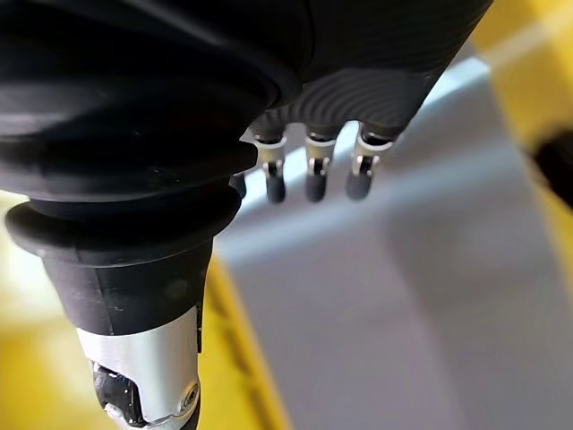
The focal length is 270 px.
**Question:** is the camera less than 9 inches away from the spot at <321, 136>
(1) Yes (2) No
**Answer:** (1) Yes

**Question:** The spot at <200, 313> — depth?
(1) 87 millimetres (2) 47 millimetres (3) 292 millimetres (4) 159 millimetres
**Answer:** (1) 87 millimetres

